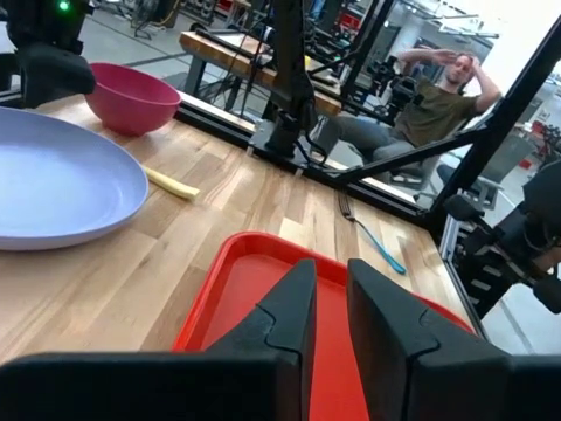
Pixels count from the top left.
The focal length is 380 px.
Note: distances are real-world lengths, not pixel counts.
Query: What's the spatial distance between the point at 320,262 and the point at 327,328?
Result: 0.099 meters
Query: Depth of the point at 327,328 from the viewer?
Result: 0.419 meters
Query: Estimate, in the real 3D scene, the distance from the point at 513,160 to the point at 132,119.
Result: 3.409 meters
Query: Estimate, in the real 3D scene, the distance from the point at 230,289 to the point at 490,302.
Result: 0.696 meters
